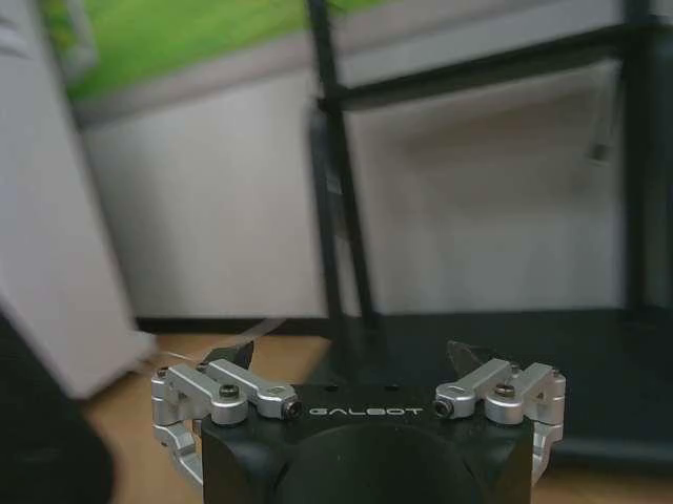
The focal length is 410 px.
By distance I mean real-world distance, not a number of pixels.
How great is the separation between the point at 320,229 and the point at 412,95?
0.932ft

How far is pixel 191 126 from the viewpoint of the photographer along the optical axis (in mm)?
1114

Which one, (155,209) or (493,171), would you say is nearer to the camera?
(493,171)

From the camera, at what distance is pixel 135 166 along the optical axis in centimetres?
122.7

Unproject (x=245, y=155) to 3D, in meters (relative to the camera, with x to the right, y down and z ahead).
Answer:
(-0.228, -0.267, 1.081)

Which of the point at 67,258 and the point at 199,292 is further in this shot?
the point at 199,292

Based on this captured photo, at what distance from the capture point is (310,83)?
95.9cm

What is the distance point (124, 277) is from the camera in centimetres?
137.9

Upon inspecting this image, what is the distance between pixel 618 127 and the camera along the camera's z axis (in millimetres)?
708

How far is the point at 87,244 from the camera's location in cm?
96.8

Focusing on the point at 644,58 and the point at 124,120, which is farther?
the point at 124,120

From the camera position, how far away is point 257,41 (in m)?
0.98

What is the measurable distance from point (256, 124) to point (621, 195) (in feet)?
2.66

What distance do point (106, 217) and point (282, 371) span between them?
2.614 ft

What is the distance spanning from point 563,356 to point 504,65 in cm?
49.5

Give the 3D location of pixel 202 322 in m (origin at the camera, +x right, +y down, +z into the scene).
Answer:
(-0.410, 0.209, 1.300)

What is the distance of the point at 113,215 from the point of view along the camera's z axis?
1.32 m

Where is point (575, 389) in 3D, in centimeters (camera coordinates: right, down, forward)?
(37.5, 20.4, 62.9)

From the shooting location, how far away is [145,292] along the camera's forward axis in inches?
53.93

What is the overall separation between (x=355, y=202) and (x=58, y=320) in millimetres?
696

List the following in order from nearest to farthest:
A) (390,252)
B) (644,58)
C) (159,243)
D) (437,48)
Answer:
1. (644,58)
2. (437,48)
3. (390,252)
4. (159,243)

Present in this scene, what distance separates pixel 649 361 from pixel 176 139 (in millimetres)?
1176

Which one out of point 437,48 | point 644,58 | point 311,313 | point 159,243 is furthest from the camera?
point 159,243
